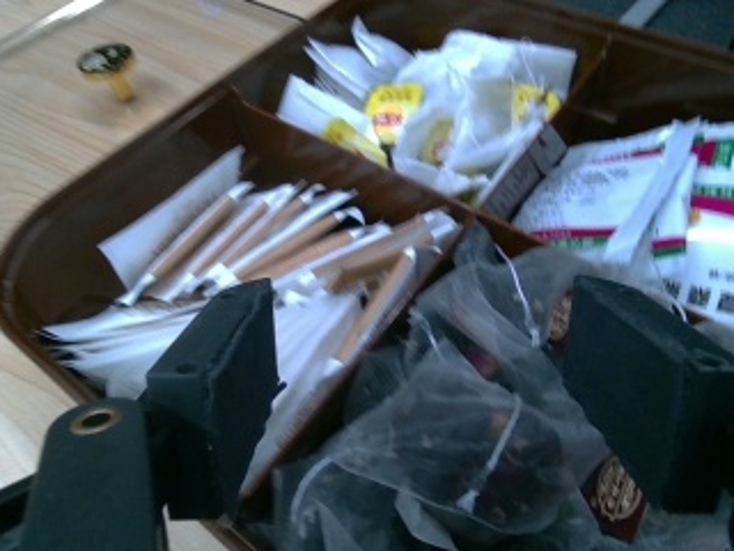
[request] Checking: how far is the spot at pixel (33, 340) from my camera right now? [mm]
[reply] 152 millimetres
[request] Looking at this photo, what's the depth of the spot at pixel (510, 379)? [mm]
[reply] 148 millimetres
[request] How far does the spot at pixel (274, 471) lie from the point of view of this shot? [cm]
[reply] 13.3 centimetres
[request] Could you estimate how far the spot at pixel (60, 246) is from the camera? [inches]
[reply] 7.3 inches
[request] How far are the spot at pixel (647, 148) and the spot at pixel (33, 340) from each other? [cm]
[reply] 23.5 centimetres
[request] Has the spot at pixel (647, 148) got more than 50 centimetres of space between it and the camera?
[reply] no
